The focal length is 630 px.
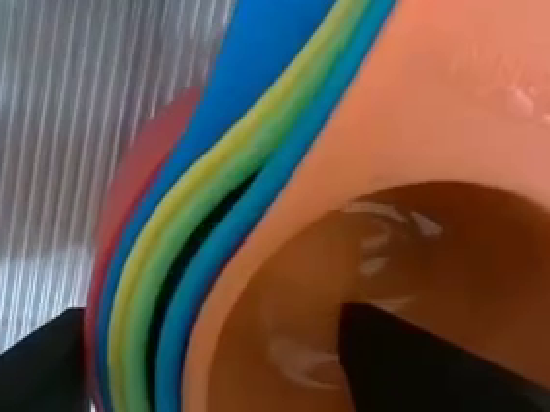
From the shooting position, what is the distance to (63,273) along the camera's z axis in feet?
0.48

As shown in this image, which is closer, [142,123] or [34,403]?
[34,403]

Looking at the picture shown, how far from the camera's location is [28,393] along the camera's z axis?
0.07 meters

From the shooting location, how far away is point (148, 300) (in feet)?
0.27

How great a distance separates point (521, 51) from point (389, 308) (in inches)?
2.05

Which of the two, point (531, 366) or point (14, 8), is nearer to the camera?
point (531, 366)

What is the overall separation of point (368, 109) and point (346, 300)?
4.7cm

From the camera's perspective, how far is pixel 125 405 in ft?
0.28

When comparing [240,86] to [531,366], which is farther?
[531,366]

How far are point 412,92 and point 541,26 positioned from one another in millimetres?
17

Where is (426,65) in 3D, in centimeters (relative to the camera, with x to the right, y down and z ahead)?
(1.7, -1.6, 7.9)

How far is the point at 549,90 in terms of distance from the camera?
84 millimetres

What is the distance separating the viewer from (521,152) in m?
0.09

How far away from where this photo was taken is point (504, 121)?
0.273ft

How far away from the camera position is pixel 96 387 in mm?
88

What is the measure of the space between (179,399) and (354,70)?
0.05m

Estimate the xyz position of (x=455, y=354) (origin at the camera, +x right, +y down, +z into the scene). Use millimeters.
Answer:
(23, 19, 87)
